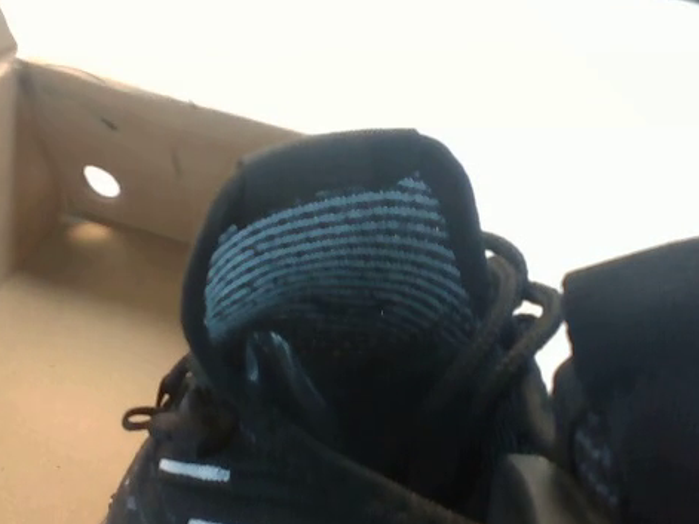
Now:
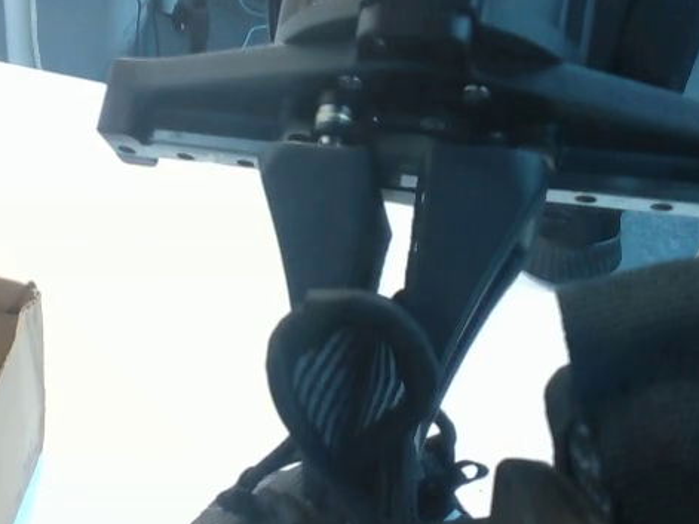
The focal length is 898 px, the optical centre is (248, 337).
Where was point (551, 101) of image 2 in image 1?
out of view
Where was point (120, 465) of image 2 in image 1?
hidden
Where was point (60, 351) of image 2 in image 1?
hidden
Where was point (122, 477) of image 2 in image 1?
hidden
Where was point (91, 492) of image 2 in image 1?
hidden
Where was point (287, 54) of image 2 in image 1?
out of view
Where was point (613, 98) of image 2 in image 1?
out of view
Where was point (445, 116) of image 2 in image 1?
out of view
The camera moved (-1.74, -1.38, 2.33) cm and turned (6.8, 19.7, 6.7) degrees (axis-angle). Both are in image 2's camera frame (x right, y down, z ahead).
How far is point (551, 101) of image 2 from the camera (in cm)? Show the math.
In image 1: out of view, so can't triangulate
Depth: about 16.6 cm
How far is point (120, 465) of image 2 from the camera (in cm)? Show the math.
In image 1: hidden, so can't triangulate
Depth: about 52.0 cm
